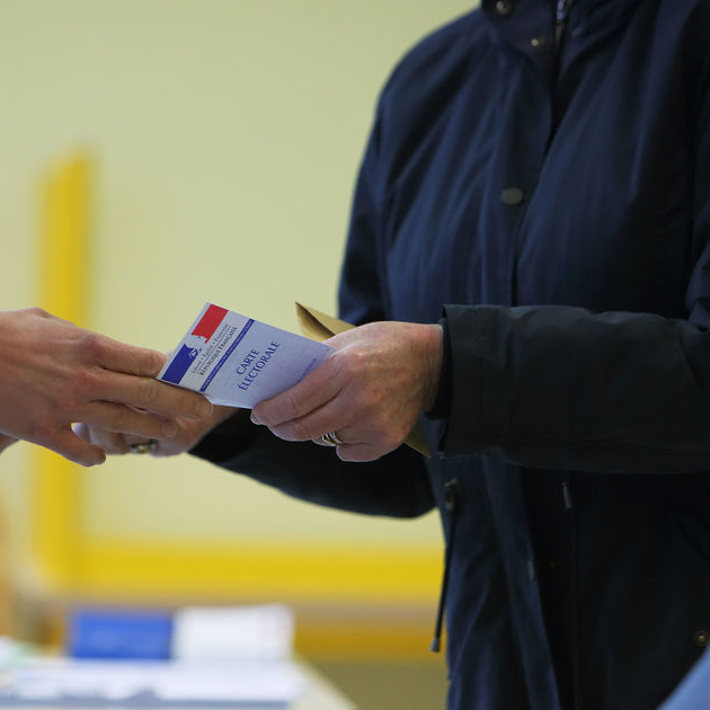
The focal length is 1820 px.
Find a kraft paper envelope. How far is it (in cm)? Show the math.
Location: (336, 327)
Endpoints: (298, 302), (431, 455)
Size in pixels = sqrt((431 - 298)^2 + (455 - 302)^2) = 203 px
Real size: about 12.8 cm
Distance = focal length * real size / size in pixels = 1820 * 12.8 / 203 = 114.8 cm
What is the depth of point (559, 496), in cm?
116.0
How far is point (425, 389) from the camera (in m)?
1.092
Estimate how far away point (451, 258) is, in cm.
121.9
